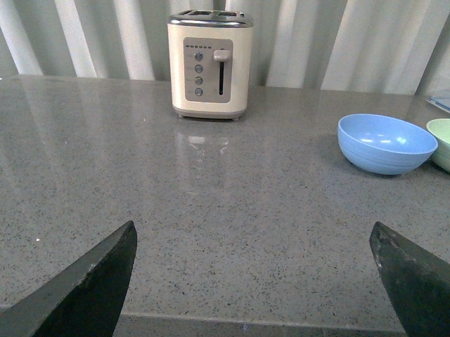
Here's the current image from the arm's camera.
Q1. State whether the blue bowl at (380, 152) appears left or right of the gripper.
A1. Right.

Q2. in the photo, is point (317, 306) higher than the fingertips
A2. No.

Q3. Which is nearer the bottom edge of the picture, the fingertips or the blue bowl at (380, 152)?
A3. The fingertips.

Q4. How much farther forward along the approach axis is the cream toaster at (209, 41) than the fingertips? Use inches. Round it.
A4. 17 in.

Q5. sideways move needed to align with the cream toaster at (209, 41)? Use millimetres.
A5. Left 33 mm.

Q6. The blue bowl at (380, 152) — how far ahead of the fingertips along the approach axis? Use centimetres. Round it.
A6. 25 cm.

